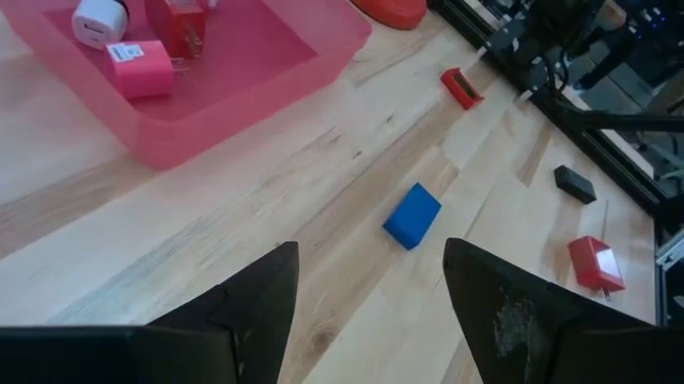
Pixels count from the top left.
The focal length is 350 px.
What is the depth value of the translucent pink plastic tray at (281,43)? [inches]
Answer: 15.3in.
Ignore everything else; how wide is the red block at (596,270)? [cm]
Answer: 5.1cm.
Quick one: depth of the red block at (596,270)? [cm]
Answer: 40.5cm.
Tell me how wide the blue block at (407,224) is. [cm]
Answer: 3.5cm.
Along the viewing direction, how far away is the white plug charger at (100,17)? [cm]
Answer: 26.0cm.
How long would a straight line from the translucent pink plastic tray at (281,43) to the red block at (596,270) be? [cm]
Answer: 45.2cm.
